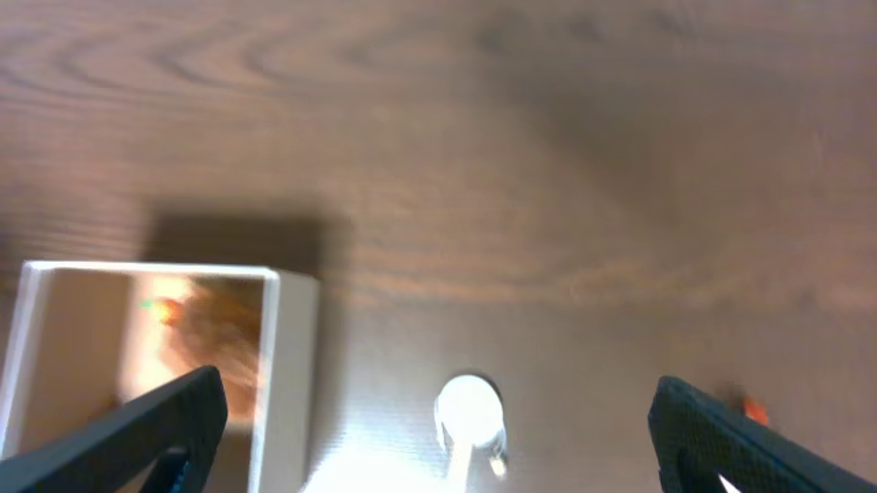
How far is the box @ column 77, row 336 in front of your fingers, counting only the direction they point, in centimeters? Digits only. 22.5
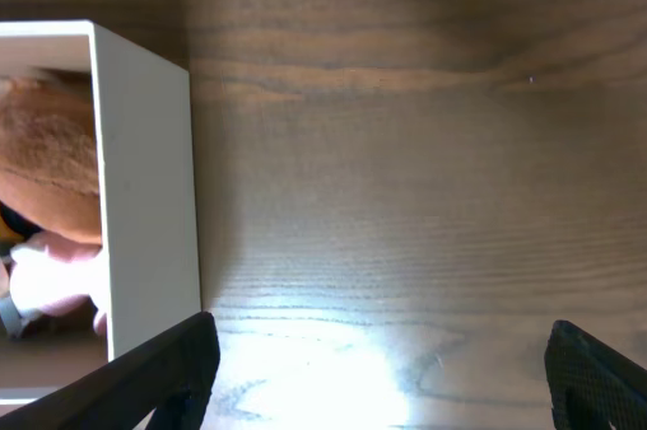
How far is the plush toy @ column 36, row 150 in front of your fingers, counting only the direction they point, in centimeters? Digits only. 12.6
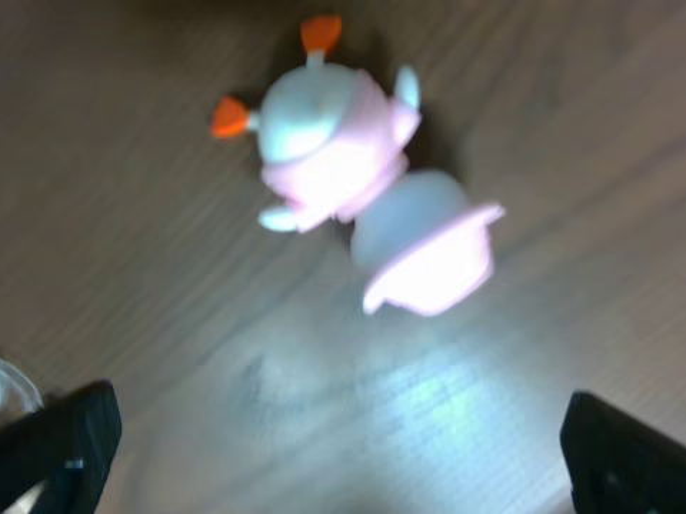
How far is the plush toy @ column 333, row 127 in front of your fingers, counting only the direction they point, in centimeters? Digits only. 8.7
